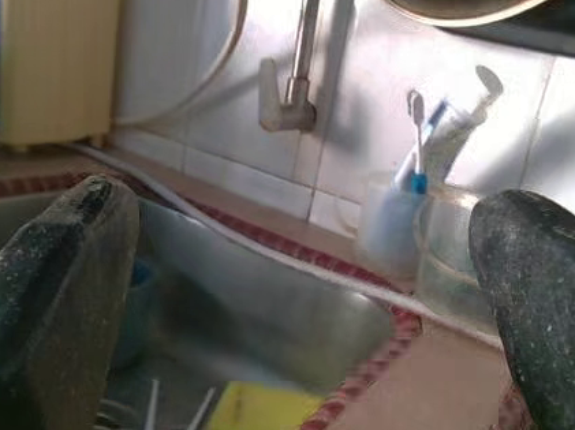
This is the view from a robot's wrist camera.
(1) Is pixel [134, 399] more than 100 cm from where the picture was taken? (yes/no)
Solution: No.
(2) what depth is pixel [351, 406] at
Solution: 31.3 cm.
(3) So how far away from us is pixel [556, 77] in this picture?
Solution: 45.4 cm.
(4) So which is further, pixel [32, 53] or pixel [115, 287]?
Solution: Pixel [32, 53].
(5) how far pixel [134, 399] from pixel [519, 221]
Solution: 50.2 cm.
